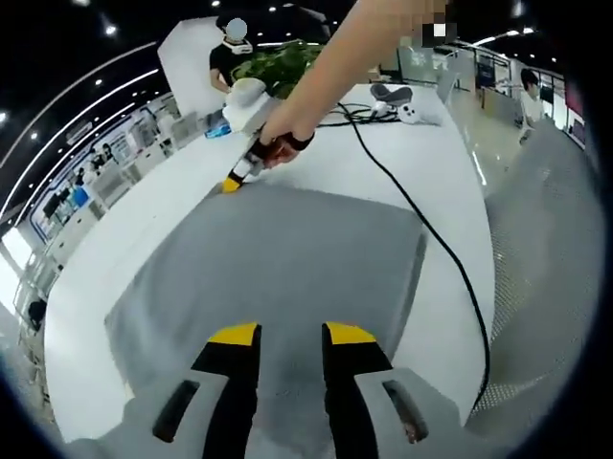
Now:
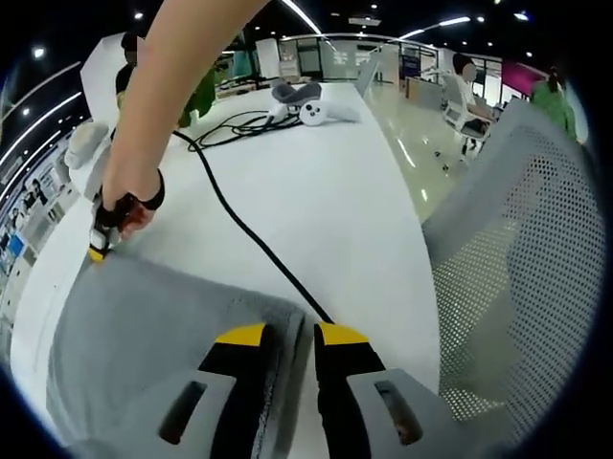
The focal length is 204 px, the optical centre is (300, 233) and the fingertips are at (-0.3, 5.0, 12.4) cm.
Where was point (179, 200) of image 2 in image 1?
[310, 159]
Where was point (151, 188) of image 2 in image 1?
[309, 133]
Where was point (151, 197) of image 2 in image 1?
[306, 139]
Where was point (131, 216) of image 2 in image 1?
[278, 153]
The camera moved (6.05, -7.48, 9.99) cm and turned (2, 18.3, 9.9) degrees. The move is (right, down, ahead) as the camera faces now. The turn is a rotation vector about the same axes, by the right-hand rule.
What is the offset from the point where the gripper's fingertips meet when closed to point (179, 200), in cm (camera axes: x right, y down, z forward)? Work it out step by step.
Match in image 1: (310, 159)
Lens distortion: too large to triangulate
Depth by eye: about 26.6 cm
Right of the camera: about -18.3 cm
Down from the camera: about -4.9 cm
Offset = (right, down, depth) - fingertips = (-18.3, -4.9, 26.6) - (-0.3, 5.0, 12.4) = (-18.0, -9.9, 14.2) cm
Would closing now pinch that exact spot? no
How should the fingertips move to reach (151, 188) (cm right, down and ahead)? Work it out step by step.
Match in image 1: (309, 133)
Lens distortion: too large to triangulate
Depth by eye: about 15.2 cm
Right of the camera: about -14.1 cm
Down from the camera: about -4.2 cm
Offset = (right, down, depth) - fingertips = (-14.1, -4.2, 15.2) - (-0.3, 5.0, 12.4) = (-13.8, -9.2, 2.8) cm
Would closing now pinch that exact spot? no
